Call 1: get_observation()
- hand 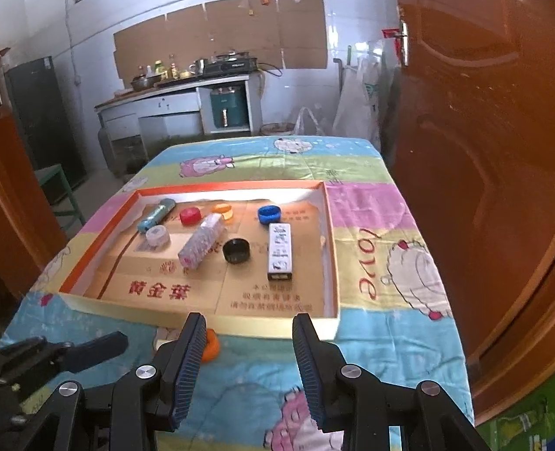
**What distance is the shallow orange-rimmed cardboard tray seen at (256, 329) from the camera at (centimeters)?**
21

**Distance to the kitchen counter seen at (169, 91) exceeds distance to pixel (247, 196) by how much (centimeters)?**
115

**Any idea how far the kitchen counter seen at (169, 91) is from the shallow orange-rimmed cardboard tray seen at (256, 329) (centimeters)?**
180

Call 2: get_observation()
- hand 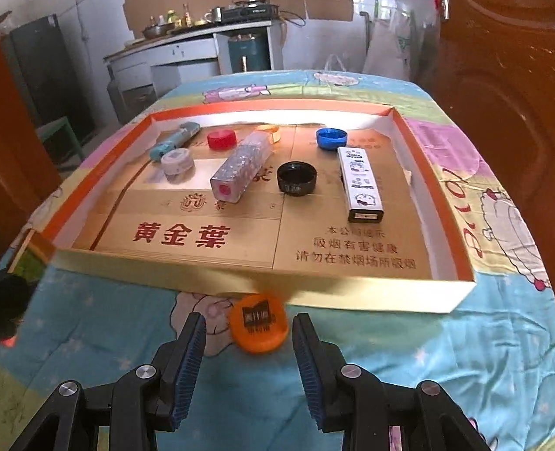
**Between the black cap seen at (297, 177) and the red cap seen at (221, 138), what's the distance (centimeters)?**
11

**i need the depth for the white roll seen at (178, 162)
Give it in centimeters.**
23

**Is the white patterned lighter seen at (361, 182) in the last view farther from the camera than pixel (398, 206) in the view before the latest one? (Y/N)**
N

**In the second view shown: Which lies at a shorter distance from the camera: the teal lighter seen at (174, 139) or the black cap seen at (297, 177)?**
black cap

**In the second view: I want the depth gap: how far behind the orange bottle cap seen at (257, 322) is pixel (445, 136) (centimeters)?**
17

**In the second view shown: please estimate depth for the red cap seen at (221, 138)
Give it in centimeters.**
26

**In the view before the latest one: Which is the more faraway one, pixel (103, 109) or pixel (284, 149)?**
pixel (103, 109)

